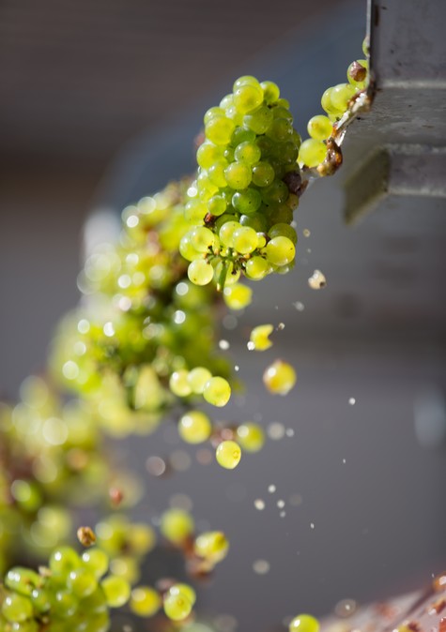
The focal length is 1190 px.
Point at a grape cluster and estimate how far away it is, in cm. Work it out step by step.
Pixel: (243, 188)
Opposite edges: (228, 299), (258, 82)
Size in pixels = √((258 - 228)² + (299 - 82)²) = 219 px
Real size ≈ 10.5 cm
Depth = focal length · real size / size in pixels = 1190 · 10.5 / 219 = 57.1 cm
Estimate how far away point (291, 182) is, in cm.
56.6
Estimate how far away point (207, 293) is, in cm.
68.5
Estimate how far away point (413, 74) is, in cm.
51.3
